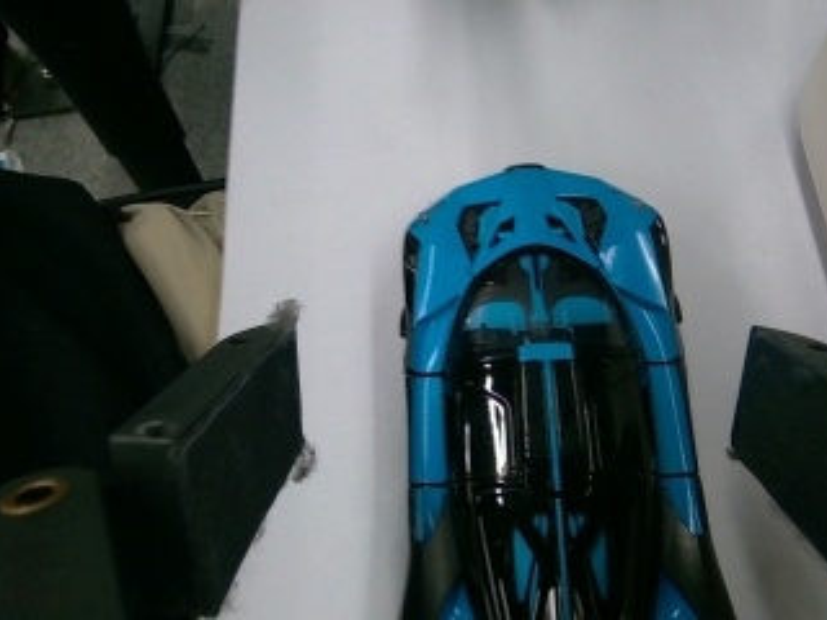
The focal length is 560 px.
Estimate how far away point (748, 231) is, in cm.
16.2
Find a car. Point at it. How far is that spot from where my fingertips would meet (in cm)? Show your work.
Where the fingertips would meet: pixel (506, 342), depth ≈ 11.2 cm
Car: pixel (559, 530), depth ≈ 11.0 cm
Ahead = object depth - fingertip depth = 11.0 - 11.2 = -0.2 cm
Right of the fingertips ≈ 1.0 cm
Down from the fingertips ≈ 3.7 cm
Total distance = √(ahead² + right² + down²) = √((-0.2)² + 1.0² + 3.7²) = 3.8 cm
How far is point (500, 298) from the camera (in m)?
0.136
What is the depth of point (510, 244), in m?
0.143
